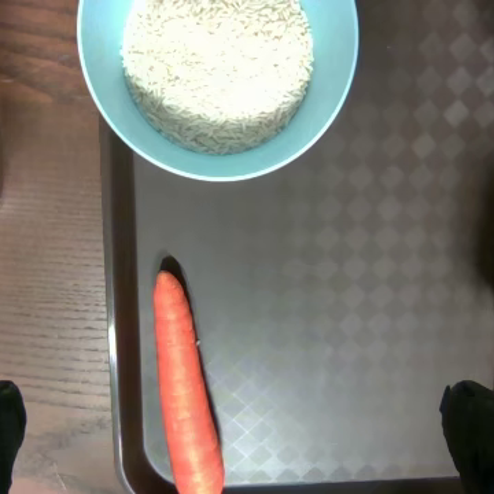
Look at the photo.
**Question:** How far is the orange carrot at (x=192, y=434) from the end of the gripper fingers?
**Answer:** ~6.8 inches

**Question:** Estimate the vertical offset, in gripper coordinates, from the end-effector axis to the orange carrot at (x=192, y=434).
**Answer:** down by 5.2 inches

